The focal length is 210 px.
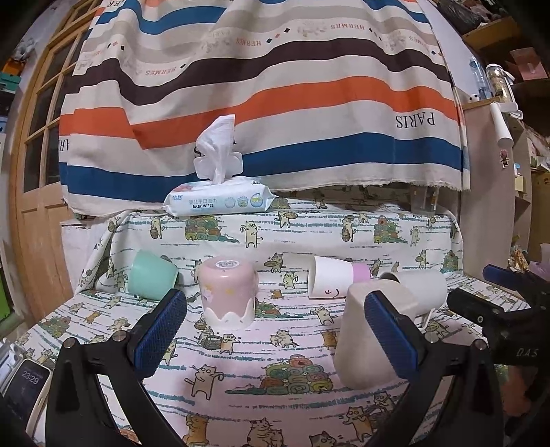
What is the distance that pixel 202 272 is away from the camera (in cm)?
27.0

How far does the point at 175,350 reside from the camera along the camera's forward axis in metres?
0.214

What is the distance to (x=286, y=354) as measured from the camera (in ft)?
0.744

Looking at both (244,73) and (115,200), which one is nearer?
(115,200)

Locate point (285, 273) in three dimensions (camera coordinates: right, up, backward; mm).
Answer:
(23, -89, -428)

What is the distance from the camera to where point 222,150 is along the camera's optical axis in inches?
14.71

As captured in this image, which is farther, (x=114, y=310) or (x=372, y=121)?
(x=372, y=121)

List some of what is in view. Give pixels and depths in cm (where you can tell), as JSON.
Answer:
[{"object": "beige cup", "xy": [361, 334], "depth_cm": 15.6}, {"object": "phone", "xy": [24, 385]}, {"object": "wooden door", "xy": [38, 172]}, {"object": "cat-print cloth", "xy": [275, 406], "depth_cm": 14.8}, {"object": "white-and-pink cup", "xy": [335, 280], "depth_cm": 34.1}, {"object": "pink cup", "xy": [229, 292], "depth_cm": 26.3}]

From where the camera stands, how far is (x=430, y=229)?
1.464 ft

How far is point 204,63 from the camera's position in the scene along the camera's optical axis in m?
0.328

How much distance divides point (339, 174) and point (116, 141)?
1.597 ft

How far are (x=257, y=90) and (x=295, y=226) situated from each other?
31.7 cm

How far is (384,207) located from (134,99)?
2.269 feet

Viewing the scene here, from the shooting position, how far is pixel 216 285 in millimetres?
261

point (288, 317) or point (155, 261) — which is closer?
point (288, 317)

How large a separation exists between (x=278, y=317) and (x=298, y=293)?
9.2 centimetres

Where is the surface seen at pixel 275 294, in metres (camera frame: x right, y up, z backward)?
(0.003, -0.122, -0.387)

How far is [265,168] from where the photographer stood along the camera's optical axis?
46.4 cm
